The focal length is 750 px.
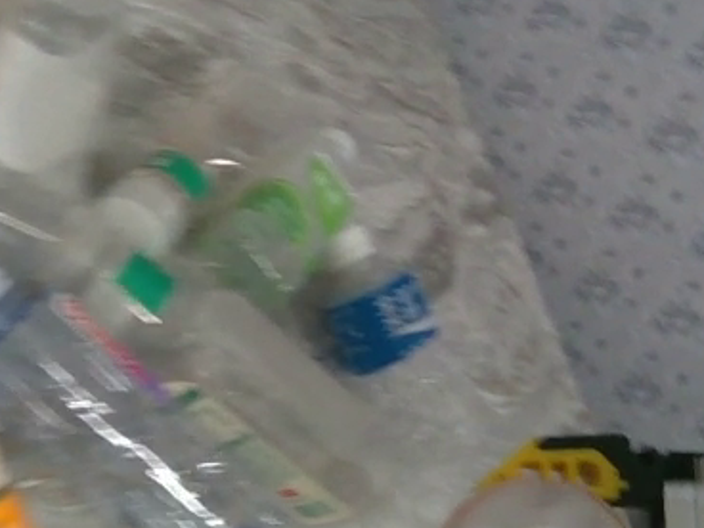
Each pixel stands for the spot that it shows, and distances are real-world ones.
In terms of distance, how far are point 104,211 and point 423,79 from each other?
451 millimetres

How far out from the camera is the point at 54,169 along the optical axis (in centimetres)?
38.1

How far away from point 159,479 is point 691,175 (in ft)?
1.991

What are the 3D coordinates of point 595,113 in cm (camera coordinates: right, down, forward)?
(25.4, -15.7, 78.3)

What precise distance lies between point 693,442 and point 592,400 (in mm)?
107

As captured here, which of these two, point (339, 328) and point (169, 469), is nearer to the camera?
point (169, 469)

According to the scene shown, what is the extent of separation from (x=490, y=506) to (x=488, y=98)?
2.261 ft

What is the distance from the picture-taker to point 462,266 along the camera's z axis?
2.179 ft

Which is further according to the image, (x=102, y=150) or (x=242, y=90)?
(x=242, y=90)

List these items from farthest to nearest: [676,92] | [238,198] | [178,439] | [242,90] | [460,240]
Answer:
[676,92] → [460,240] → [242,90] → [238,198] → [178,439]

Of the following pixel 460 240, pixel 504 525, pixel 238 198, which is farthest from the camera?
pixel 460 240

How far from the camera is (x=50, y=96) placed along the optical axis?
33.6 centimetres

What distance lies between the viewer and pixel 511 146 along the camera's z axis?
2.758 feet

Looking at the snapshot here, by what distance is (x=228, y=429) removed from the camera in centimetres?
34.8

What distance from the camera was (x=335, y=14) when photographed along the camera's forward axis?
654 mm

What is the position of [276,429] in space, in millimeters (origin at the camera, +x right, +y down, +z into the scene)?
(-36, 79, 359)

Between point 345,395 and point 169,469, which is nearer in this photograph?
point 169,469

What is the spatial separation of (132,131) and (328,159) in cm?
12.0

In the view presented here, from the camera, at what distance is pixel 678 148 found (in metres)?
0.741

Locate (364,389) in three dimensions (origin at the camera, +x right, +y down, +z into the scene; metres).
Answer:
(0.008, 0.084, 0.507)

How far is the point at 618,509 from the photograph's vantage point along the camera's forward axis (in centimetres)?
29.7

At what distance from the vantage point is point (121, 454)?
0.334 m

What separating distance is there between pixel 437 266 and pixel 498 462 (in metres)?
0.165
